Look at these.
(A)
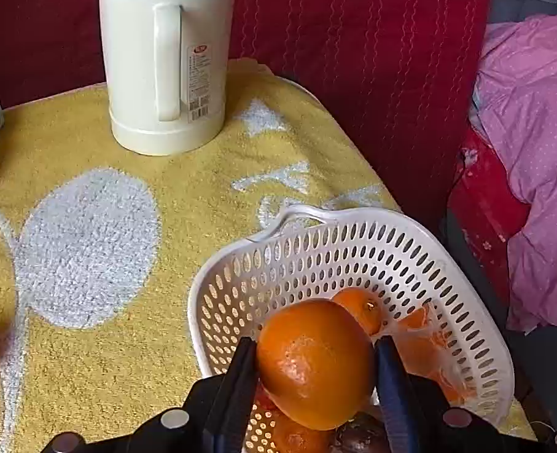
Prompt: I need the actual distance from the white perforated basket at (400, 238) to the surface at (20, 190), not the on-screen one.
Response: 13.7 inches

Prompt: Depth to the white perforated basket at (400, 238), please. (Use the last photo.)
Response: 9.9 inches

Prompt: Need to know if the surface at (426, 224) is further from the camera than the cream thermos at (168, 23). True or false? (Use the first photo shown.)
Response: true

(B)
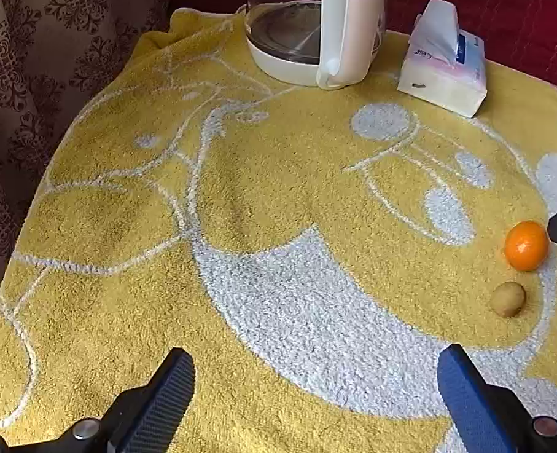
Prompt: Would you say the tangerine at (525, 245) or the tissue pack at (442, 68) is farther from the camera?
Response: the tissue pack

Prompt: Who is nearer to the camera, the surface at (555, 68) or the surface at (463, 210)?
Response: the surface at (463, 210)

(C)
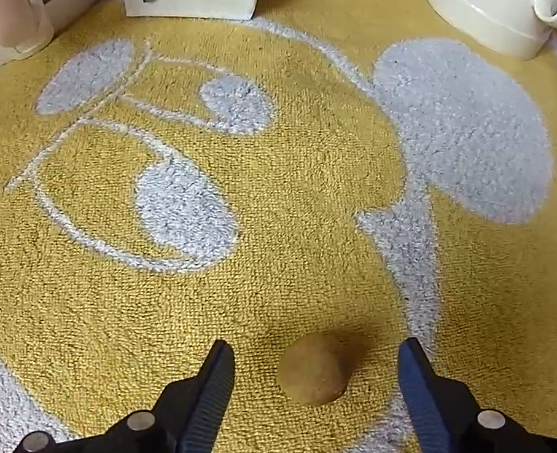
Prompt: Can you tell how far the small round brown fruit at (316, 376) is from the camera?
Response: 4.5 inches

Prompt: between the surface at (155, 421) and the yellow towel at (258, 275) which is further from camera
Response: the yellow towel at (258, 275)

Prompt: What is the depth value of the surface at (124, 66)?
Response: 7.7 inches

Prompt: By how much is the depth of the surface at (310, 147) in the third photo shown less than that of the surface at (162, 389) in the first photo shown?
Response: 1.8 inches

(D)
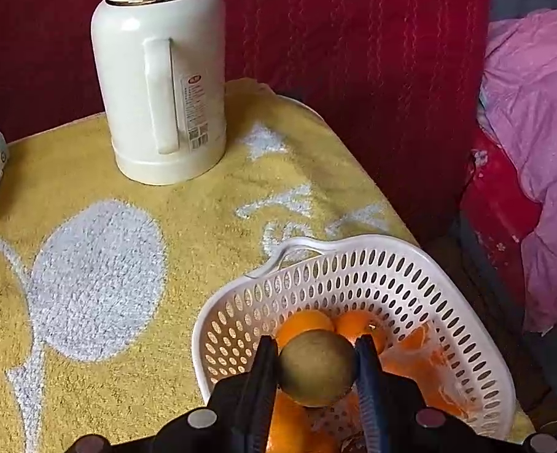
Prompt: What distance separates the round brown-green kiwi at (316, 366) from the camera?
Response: 4.1 inches

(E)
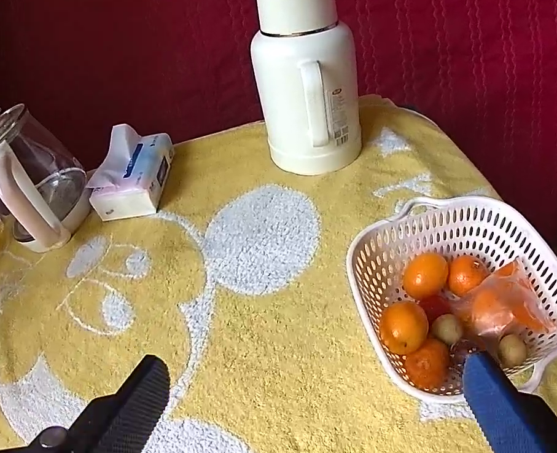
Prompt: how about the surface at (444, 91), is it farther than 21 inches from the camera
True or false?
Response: true

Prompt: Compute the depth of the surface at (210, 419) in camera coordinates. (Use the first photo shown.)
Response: 3.0 inches

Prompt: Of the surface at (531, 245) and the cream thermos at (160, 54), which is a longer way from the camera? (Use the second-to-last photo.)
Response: the surface at (531, 245)

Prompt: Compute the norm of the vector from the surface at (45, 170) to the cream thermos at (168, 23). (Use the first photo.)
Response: 7.9 inches

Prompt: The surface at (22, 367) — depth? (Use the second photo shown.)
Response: 8.0 inches

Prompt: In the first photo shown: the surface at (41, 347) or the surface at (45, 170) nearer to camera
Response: the surface at (41, 347)

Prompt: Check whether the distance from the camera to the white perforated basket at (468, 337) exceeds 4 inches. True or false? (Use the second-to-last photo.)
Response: true

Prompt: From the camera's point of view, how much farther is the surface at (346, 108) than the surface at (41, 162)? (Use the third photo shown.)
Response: 1.3 inches

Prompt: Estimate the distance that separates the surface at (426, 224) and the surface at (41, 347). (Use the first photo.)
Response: 49.2 inches

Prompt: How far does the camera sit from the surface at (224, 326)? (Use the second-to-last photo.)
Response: 8.8 inches

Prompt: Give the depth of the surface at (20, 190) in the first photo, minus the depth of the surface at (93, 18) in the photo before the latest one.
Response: 1.9 inches

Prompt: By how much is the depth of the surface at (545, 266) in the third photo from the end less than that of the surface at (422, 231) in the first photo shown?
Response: 2.8 inches

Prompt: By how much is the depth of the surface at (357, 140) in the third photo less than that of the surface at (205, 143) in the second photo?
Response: 5.0 inches

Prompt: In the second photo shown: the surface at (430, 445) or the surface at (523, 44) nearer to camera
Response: the surface at (430, 445)

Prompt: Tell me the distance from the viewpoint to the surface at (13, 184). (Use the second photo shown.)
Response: 19.2 inches

